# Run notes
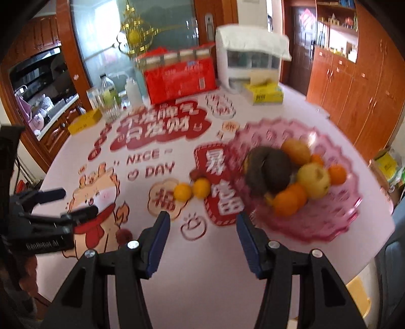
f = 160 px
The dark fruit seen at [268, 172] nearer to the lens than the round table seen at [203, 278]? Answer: no
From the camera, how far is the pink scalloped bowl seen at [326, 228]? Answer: 6.5 inches
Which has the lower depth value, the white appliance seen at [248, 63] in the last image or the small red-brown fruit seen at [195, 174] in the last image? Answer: the small red-brown fruit
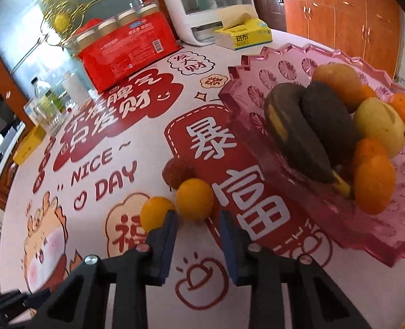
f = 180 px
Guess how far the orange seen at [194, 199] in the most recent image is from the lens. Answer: 5.2 inches
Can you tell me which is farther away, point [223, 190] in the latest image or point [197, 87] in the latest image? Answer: point [197, 87] in the latest image
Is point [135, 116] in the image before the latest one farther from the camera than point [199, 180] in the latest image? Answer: yes
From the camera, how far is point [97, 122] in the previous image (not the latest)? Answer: 22.5 inches
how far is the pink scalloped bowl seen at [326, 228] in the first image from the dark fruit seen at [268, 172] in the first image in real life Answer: 5.4 inches
